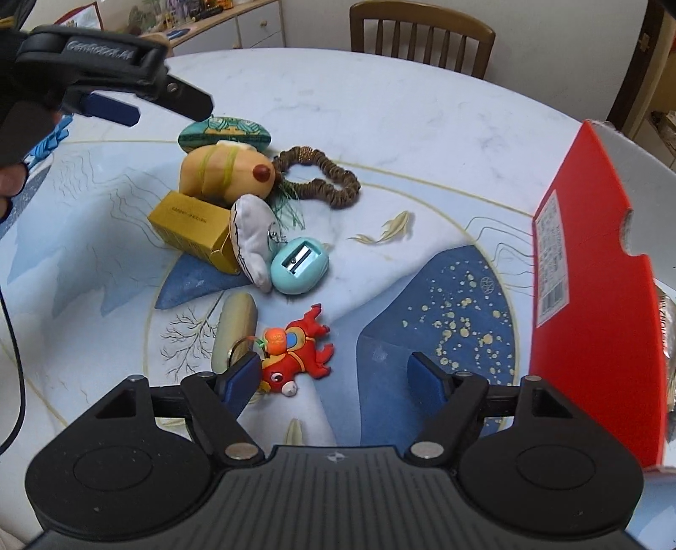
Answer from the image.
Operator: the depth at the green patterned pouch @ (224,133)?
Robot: 23 cm from the camera.
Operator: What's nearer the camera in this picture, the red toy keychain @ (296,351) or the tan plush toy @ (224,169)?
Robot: The red toy keychain is nearer the lens.
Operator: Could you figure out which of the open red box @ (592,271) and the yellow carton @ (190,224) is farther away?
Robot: My answer is the yellow carton.
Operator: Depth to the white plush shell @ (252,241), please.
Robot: Its depth is about 18 cm.
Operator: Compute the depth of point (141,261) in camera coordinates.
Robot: 22 cm or so.
